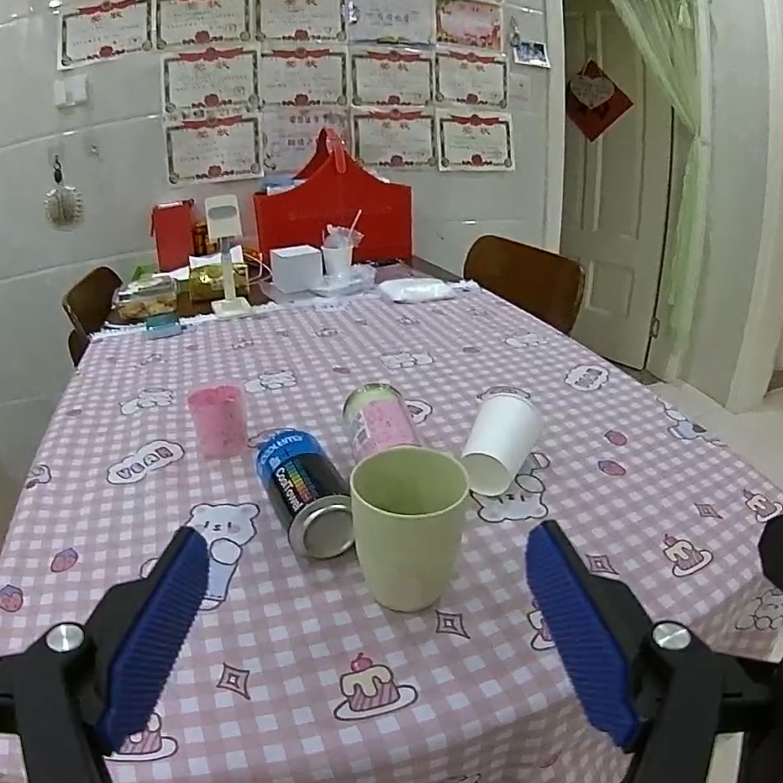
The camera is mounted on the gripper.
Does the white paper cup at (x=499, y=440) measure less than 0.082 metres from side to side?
Yes
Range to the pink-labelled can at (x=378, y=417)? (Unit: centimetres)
49.4 centimetres
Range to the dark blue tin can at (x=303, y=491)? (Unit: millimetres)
400 millimetres
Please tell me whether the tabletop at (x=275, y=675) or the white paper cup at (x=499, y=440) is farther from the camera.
The white paper cup
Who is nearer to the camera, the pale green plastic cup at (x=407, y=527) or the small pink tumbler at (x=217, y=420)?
The pale green plastic cup
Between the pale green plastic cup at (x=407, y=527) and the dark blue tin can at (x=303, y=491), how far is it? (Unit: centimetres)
11.5 centimetres
